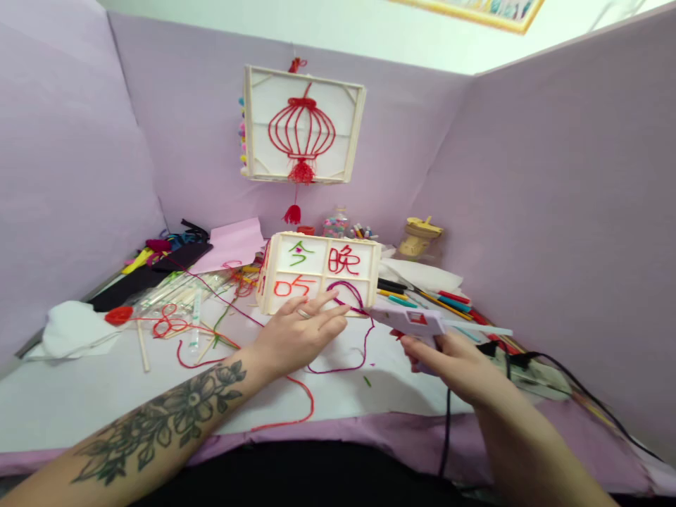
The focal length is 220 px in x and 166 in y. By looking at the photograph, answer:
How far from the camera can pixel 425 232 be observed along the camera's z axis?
0.603m

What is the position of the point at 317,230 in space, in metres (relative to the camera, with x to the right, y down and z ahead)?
(-0.070, -0.100, 0.732)

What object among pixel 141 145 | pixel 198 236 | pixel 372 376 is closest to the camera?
pixel 372 376

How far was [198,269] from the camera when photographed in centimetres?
45.3

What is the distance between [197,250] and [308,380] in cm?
49.1

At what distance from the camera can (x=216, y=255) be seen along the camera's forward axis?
523mm

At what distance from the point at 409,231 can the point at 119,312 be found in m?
0.654

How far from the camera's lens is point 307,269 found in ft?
1.007

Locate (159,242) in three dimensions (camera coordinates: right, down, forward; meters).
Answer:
(-0.485, -0.039, 0.537)

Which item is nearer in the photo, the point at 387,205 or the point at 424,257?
the point at 424,257

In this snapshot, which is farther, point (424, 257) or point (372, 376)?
point (424, 257)

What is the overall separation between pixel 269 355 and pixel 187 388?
0.090m

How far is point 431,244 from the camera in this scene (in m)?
0.620

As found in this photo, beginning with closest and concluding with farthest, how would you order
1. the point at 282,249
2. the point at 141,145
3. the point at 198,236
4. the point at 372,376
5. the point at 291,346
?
the point at 291,346 → the point at 282,249 → the point at 372,376 → the point at 141,145 → the point at 198,236

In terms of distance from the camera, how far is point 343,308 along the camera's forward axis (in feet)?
1.014

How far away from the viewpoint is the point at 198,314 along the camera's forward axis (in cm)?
35.5

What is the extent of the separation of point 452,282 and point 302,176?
1.528 feet

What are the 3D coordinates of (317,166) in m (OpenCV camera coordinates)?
(-0.039, -0.218, 0.418)

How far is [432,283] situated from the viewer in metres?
0.576

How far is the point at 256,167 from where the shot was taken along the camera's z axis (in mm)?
373

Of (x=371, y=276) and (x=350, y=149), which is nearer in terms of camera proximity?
(x=371, y=276)

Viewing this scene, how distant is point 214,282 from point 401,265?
44.5 centimetres

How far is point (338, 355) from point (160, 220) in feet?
2.228
